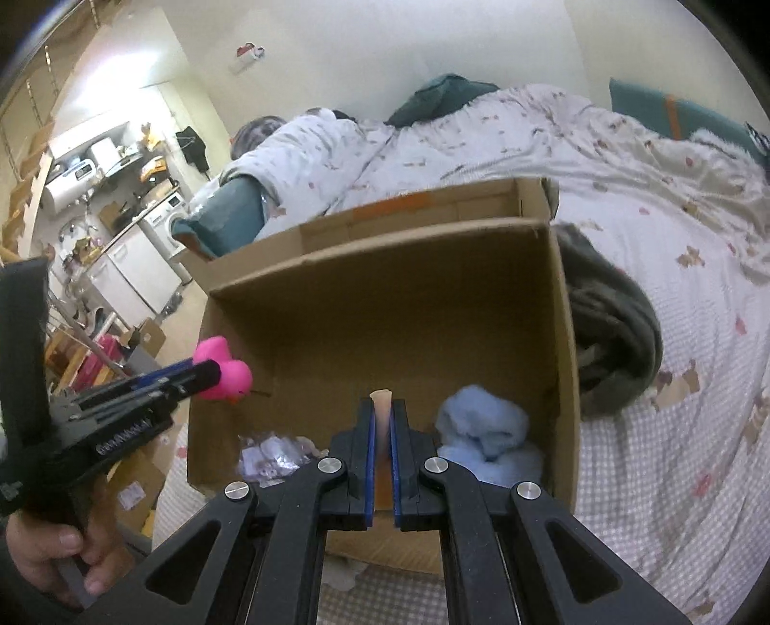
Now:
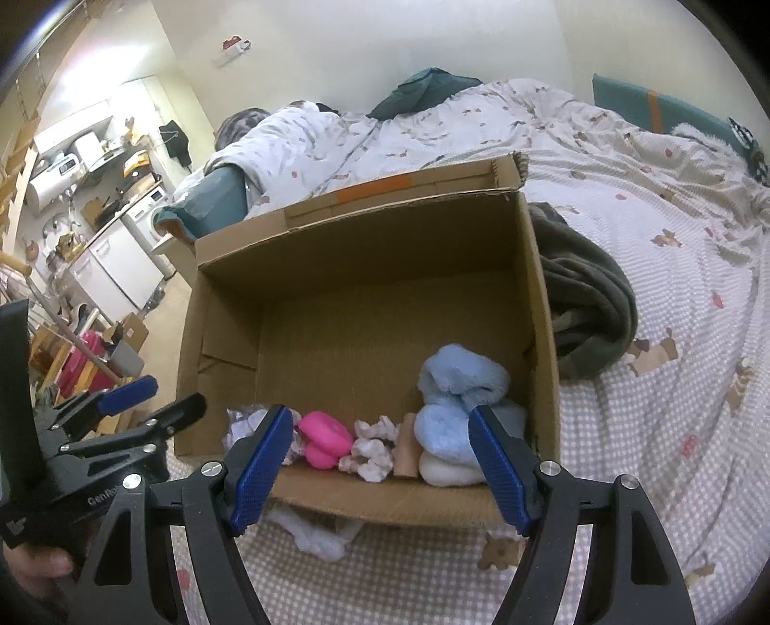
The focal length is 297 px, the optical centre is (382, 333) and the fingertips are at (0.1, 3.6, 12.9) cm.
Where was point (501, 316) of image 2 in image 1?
[523, 351]
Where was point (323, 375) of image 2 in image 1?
[338, 406]
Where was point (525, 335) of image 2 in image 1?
[548, 375]
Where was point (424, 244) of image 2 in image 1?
[445, 277]
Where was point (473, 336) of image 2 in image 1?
[493, 371]
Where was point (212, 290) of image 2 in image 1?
[224, 315]
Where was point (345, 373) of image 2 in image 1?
[361, 406]
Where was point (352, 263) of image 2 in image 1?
[369, 294]
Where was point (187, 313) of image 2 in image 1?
[202, 325]
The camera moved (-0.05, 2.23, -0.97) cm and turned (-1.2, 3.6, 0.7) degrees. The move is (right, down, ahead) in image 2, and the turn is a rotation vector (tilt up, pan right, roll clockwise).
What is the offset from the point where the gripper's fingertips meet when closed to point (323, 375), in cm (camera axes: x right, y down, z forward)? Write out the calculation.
Match in image 1: (338, 406)
Lens distortion: small
With the camera's turn undone = (338, 406) rotated by (1.2, -3.6, -0.7) degrees = (320, 401)
Shift in y = 401 - 375 = 26 px
Pixels from centre = 401 - 333 = 68 px
Depth = (focal length * move down - pixels from centre * move ahead) / shift = (297 * 2.23 - 68 * (-0.97)) / 26 = (662.31 - (-65.96)) / 26 = 728.27 / 26 = 28.0 cm
Right of the camera: about -5.7 cm
Down from the camera: about 4.1 cm
From the fingertips = (right, down, depth) - fingertips = (-5.7, 4.1, 28.0) - (0.1, 3.6, 12.9) = (-5.8, 0.5, 15.1) cm
Between the fingers? no
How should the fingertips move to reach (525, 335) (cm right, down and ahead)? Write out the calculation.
Match in image 1: (548, 375)
Lens distortion: too large to triangulate
Depth: about 20.0 cm
Right of the camera: about 10.5 cm
Down from the camera: about 0.2 cm
From the fingertips = (right, down, depth) - fingertips = (10.5, 0.2, 20.0) - (0.1, 3.6, 12.9) = (10.4, -3.4, 7.1) cm
Between the fingers? no
